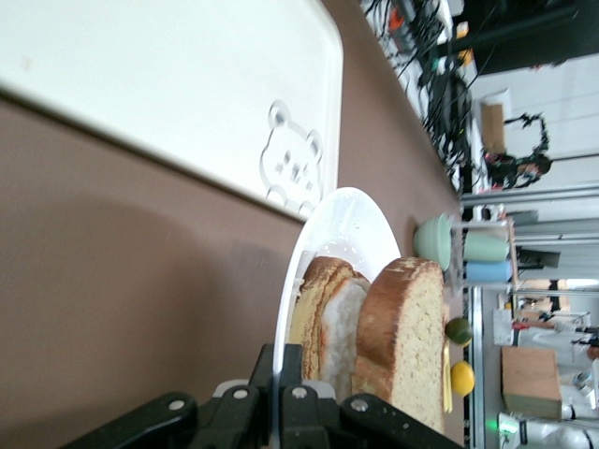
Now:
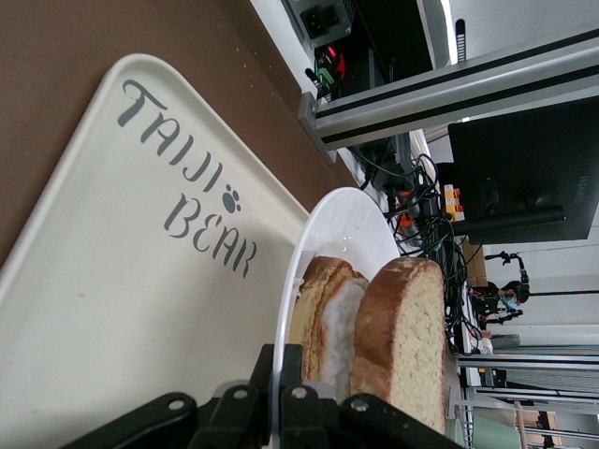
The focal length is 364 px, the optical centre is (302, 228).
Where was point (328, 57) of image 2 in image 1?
out of view
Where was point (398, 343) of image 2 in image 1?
moved
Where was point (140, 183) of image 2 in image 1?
out of view
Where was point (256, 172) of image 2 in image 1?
out of view
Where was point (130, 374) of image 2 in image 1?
out of view
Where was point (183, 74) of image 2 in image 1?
out of view
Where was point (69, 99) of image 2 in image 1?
out of view
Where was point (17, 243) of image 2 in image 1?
out of view
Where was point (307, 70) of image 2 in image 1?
out of view
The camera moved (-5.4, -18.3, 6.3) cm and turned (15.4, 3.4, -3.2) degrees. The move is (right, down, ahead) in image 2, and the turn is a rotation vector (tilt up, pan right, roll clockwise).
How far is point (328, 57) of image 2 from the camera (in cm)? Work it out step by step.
Match in image 1: out of view, so can't triangulate
Depth ≈ 46.0 cm
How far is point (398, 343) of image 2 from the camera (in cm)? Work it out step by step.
Match in image 1: it moved, so can't triangulate
Depth ≈ 16.2 cm
